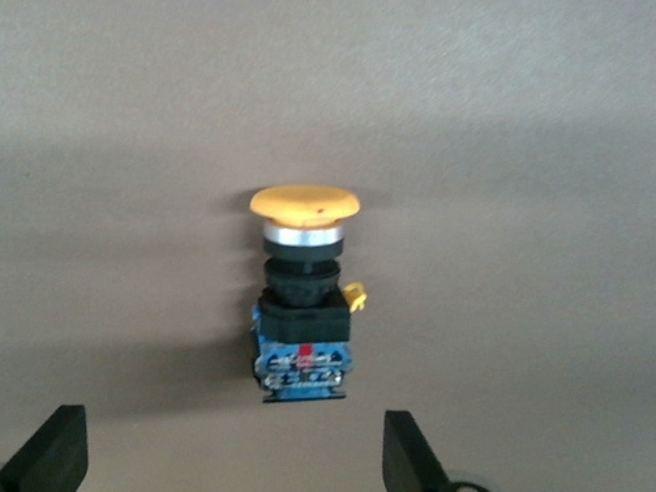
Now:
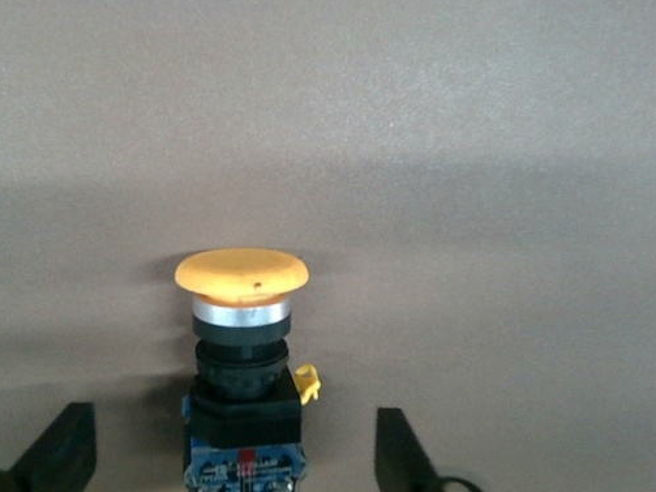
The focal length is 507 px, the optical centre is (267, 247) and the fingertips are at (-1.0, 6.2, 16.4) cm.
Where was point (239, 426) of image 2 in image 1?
[299, 327]
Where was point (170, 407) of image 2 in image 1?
[240, 315]
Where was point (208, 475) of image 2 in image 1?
[273, 365]
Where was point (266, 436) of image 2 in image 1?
[322, 336]
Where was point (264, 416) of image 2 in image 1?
[320, 320]
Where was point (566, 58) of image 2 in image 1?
[594, 18]
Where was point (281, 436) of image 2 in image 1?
[333, 336]
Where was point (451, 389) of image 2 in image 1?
[476, 310]
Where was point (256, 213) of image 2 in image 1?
[315, 156]
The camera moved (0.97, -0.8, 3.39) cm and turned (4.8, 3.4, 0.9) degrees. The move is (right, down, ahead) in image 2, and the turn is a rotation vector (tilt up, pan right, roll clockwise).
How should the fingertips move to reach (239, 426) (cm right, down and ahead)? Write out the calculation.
Match in image 1: (299, 327)
Lens distortion: small
Without the rotation = (299, 327) rotated by (-4.8, -3.4, -0.9) degrees = (271, 371)
Disparity in y = 371 − 426 = -55 px
Pixels from centre = 371 − 247 = 124 px
Depth = (focal length × move down − pixels from centre × move ahead) / disparity = (507 × (-0.8) − 124 × 3.39) / (-55) = (-405.6 − 420.36) / (-55) = -825.96 / (-55) = 15.0 cm
Right of the camera = (x − centre x) × depth / focal length = (239 − 267) × 15.0 / 507 = -0.8 cm
Down from the camera = (y − centre y) × depth / focal length = (426 − 247) × 15.0 / 507 = 5.3 cm
From the fingertips = (right, down, depth) − fingertips = (-0.8, 5.3, 15.0) − (-1.0, 6.2, 16.4) = (0.2, -0.9, -1.4) cm
Between the fingers? maybe
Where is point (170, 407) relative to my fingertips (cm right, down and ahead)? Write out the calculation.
Match in image 1: (240, 315)
Lens distortion: small
Without the rotation = (240, 315) rotated by (-4.8, -3.4, -0.9) degrees = (210, 360)
Disparity in y = 360 − 407 = -47 px
Pixels from centre = 360 − 247 = 113 px
Depth = (focal length × move down − pixels from centre × move ahead) / disparity = (507 × (-0.8) − 113 × 3.39) / (-47) = (-405.6 − 383.07) / (-47) = -788.67 / (-47) = 16.8 cm
Right of the camera = (x − centre x) × depth / focal length = (170 − 267) × 16.8 / 507 = -3.2 cm
Down from the camera = (y − centre y) × depth / focal length = (407 − 247) × 16.8 / 507 = 5.3 cm
From the fingertips = (right, down, depth) − fingertips = (-3.2, 5.3, 16.8) − (-1.0, 6.2, 16.4) = (-2.2, -0.9, 0.4) cm
Between the fingers? maybe
